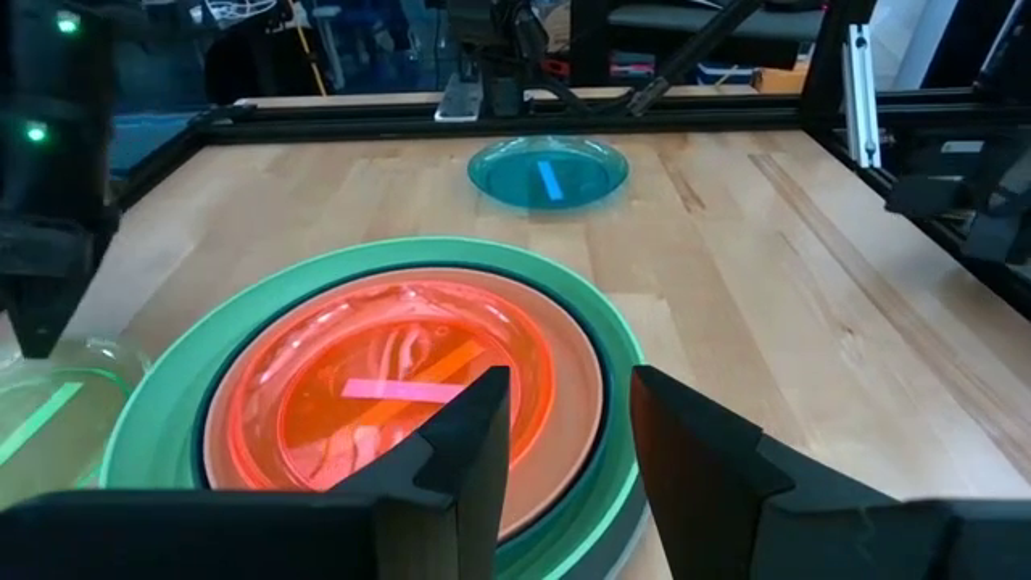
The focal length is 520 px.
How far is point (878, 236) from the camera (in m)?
0.417
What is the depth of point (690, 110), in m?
0.607
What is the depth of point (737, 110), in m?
0.605
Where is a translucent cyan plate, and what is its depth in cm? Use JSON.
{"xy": [535, 171], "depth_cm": 51.8}
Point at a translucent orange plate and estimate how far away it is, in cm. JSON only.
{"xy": [360, 363], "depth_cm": 27.7}
